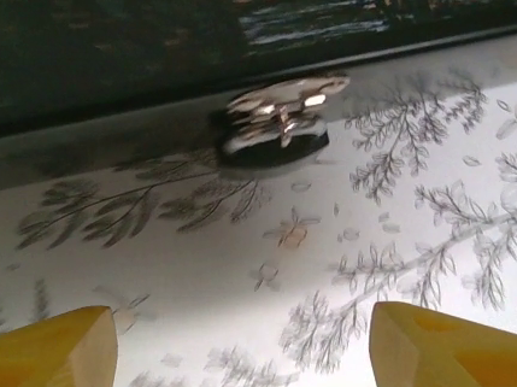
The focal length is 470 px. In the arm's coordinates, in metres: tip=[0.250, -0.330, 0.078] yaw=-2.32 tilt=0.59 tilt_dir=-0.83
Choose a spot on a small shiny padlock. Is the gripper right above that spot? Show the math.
Small shiny padlock: at (276, 115)
Where the gripper would land: (232, 281)
Offset right in the image ≈ 0.008 m
Offset up in the image ≈ 0.043 m
Image right, in the arm's axes = (cos(yaw), sin(yaw)) = (cos(-2.32), sin(-2.32)) = (-0.681, -0.732)
Image up, in the arm's axes = (-sin(yaw), cos(yaw)) = (0.732, -0.681)
Move = offset right * image right + offset up * image up = 0.008 * (-0.681, -0.732) + 0.043 * (0.732, -0.681) = (0.026, -0.035) m
Target = tip + move = (0.250, -0.330) + (0.026, -0.035) = (0.276, -0.365) m
Length of the move = sqrt(0.026^2 + (-0.035)^2) = 0.044 m
Lined up (within 0.02 m)? 0.044 >= 0.02, so no
